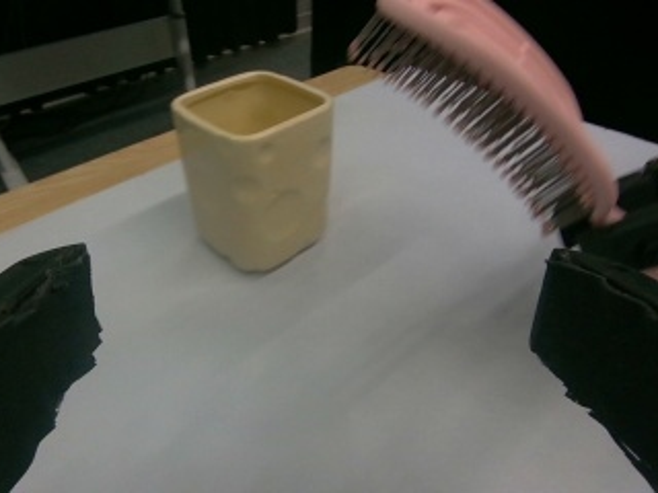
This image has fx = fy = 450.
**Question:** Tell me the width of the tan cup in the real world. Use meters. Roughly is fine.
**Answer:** Approx. 0.09 meters.

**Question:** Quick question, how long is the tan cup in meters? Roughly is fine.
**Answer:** Approx. 0.14 meters.

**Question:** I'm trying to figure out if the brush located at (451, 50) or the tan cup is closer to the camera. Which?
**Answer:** The brush.

